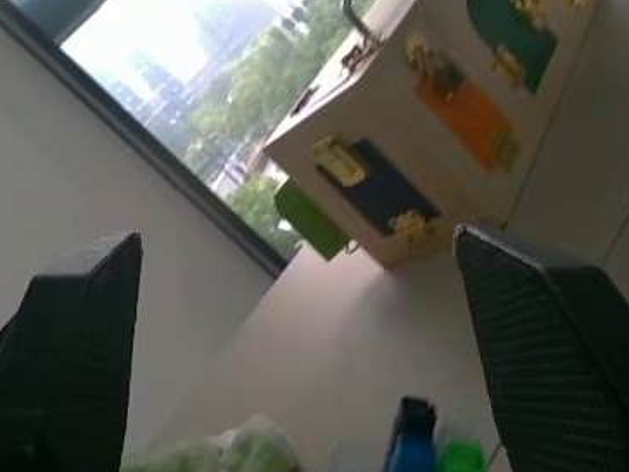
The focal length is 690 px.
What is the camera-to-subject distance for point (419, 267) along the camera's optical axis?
0.424 metres

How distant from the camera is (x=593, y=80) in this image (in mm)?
431

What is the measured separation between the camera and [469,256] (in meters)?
0.108

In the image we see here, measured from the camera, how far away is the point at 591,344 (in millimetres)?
72

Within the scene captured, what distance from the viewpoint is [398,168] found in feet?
1.397

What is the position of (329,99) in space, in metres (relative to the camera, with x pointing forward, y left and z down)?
(0.429, -0.009, -0.086)

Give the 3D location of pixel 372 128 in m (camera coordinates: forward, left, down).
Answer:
(0.421, -0.034, -0.066)

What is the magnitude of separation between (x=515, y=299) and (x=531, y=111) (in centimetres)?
36.6

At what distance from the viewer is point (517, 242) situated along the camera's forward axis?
0.307ft

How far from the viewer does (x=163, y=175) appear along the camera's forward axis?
81.5 centimetres

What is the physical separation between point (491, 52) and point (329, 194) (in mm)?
138

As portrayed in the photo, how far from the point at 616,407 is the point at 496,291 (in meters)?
0.030

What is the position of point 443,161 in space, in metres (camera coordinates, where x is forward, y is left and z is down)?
(0.405, -0.073, -0.044)

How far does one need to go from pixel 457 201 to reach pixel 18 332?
14.26 inches

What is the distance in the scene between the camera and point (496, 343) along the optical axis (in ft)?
0.319

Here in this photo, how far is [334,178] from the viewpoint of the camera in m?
0.463

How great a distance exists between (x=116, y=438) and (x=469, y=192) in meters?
0.344
